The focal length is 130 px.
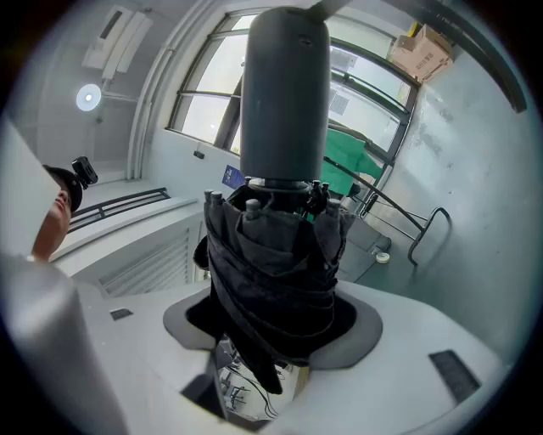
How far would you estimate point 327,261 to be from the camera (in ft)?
0.216

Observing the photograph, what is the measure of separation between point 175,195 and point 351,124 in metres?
3.469

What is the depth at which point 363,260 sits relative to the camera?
1112mm

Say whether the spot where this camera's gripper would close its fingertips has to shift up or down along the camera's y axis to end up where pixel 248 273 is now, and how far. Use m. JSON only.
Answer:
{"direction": "up", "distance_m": 0.022}

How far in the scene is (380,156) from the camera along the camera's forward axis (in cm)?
140.3

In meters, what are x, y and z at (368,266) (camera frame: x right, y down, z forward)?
(1.004, 0.530, 1.082)

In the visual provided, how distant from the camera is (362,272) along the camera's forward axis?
1.120 m

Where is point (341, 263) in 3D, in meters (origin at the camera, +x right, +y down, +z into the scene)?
(0.763, 0.531, 1.241)

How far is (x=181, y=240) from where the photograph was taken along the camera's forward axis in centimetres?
223.6

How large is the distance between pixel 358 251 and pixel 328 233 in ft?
4.646

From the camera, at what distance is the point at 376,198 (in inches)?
51.19

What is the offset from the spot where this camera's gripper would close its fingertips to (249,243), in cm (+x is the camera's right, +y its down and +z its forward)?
(-0.4, -3.9, -4.3)

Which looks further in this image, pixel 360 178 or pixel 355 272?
pixel 355 272

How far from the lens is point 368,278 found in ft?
3.333

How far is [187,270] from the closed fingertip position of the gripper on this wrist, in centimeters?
384.5

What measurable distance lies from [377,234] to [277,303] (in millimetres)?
1396

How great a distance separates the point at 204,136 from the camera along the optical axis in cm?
212.9

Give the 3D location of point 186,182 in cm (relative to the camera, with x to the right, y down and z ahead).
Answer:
(-162.2, -62.4, 214.6)

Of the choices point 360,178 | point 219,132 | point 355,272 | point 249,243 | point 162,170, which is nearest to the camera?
point 249,243

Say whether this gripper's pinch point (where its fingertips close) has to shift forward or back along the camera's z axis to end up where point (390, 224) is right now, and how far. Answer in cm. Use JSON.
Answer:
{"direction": "forward", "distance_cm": 88.7}

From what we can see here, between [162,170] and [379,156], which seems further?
[162,170]

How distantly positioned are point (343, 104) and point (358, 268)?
2210 millimetres

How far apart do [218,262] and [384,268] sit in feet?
4.688

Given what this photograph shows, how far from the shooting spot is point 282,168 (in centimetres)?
7.1

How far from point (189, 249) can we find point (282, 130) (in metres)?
3.237

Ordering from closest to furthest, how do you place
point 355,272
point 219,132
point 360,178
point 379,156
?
point 360,178 → point 355,272 → point 379,156 → point 219,132

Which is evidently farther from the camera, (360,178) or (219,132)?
(219,132)
